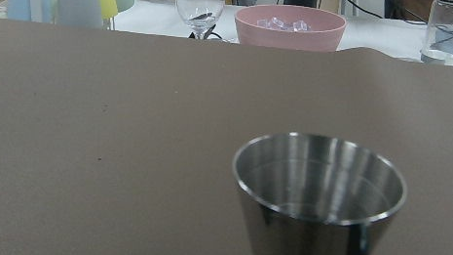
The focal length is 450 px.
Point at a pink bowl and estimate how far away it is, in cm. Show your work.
Location: (307, 42)
Endpoints: (236, 22), (343, 31)
Apparent size = sqrt((343 - 236)^2 + (31 - 22)^2) = 107 px
True size: about 17.6 cm
Depth = focal length * true size / apparent size = 450 * 17.6 / 107 = 74.0 cm
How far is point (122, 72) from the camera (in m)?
0.500
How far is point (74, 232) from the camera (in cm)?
26.5
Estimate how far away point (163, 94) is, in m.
0.452
